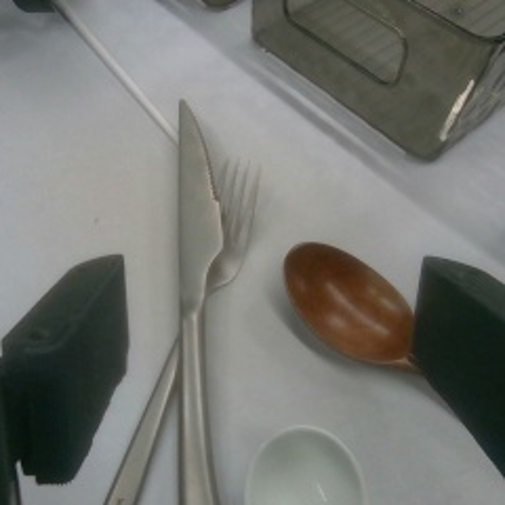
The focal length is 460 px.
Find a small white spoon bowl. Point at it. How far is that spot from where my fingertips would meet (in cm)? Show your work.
Where the fingertips would meet: pixel (265, 279), depth ≈ 11.2 cm
Small white spoon bowl: pixel (304, 468), depth ≈ 16.4 cm
Ahead = object depth − fingertip depth = 16.4 − 11.2 = 5.2 cm
Right of the fingertips ≈ 1.8 cm
Down from the fingertips ≈ 7.1 cm
Straight-line distance = √(ahead² + right² + down²) = √(5.2² + 1.8² + 7.1²) = 9.0 cm
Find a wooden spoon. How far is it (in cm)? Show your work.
Pixel: (341, 306)
Edges: (326, 343), (377, 271)
Span in the image = √((377 − 326)² + (343 − 271)²) = 88 px
Physical span ≈ 4.0 cm
Distance from the camera = focal length × physical span ÷ span in the image = 460 × 4.0 ÷ 88 = 20.9 cm
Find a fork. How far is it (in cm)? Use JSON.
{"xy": [236, 194], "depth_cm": 24.4}
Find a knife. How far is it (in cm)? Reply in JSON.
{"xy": [196, 243], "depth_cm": 21.1}
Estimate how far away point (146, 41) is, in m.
0.310
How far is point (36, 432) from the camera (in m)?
0.067
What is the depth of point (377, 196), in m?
0.242
